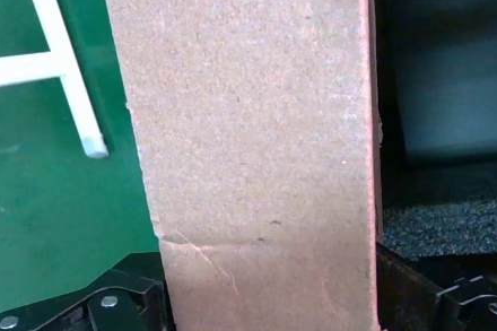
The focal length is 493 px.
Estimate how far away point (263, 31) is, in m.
0.106
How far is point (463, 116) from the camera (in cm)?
41.5
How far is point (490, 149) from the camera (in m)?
0.416
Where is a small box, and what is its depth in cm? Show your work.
Location: (259, 169)
Opposite edges: (148, 204), (376, 189)
Size in pixels = √((376 - 148)² + (204 - 189)²) = 228 px
Real size ≈ 5.7 cm
Distance = focal length · real size / size in pixels = 493 · 5.7 / 228 = 12.3 cm
